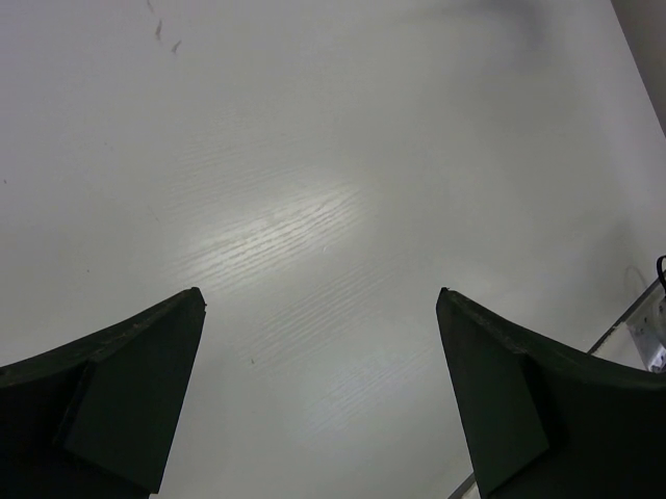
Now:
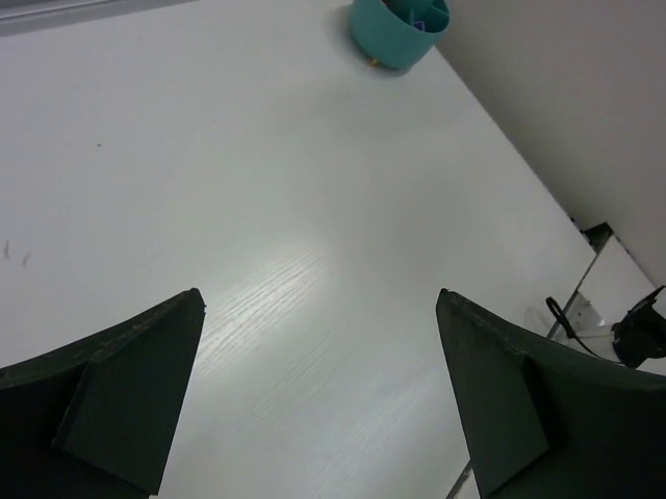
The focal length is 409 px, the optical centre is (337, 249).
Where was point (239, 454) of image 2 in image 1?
[353, 312]
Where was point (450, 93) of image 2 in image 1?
[600, 15]
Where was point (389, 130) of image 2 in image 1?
[536, 34]
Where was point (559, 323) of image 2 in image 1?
[660, 283]
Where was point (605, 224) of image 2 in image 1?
out of view
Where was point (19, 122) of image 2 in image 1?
out of view
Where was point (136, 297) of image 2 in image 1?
[277, 123]
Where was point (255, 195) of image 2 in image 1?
[402, 57]
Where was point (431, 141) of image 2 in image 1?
[573, 61]
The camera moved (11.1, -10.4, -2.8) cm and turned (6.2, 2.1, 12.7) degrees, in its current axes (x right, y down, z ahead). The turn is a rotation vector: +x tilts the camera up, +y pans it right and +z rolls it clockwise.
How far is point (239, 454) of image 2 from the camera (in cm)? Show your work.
Match in image 1: (353, 312)
Lens distortion: small
Corrected for the turn = (353, 312) rotated by (-6.2, -2.1, -12.7) degrees = (357, 354)
Shift in x = 357 - 239 = 118 px
Pixels from centre = 357 - 337 = 20 px
Depth = (focal length × move right - pixels from centre × move ahead) / shift = (409 × 11.1 - 20 × (-2.8)) / 118 = (4539.9 - (-56)) / 118 = 4595.9 / 118 = 38.9 cm
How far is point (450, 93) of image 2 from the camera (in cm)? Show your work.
Match in image 1: (600, 15)
Lens distortion: small
Corrected for the turn = (600, 15) rotated by (-6.2, -2.1, -12.7) degrees = (517, 29)
Shift in x = 517 - 450 = 67 px
Pixels from centre = 517 - 337 = 180 px
Depth = (focal length × move right - pixels from centre × move ahead) / shift = (409 × 11.1 - 180 × (-2.8)) / 67 = (4539.9 - (-504)) / 67 = 5043.9 / 67 = 75.3 cm
